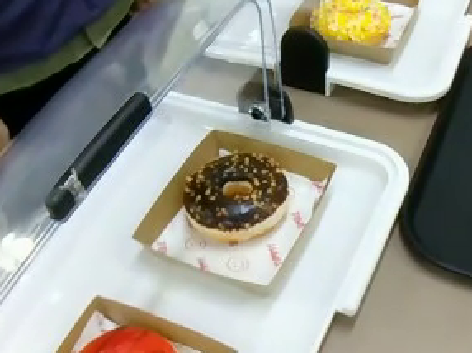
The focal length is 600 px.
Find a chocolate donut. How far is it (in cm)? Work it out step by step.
Location: (236, 198)
Edge pixels: (184, 197), (286, 197)
Span in the image = 286 - 184 = 102 px
Actual span ~ 9.0 cm
Depth = focal length * actual span / span in the image = 600 * 9.0 / 102 = 52.9 cm
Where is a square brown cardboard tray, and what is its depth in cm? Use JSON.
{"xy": [122, 314], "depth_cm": 45.5}
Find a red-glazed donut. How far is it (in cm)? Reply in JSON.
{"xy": [126, 352], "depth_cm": 42.0}
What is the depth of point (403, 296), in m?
0.48
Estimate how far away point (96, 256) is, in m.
0.53
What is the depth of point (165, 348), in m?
0.42
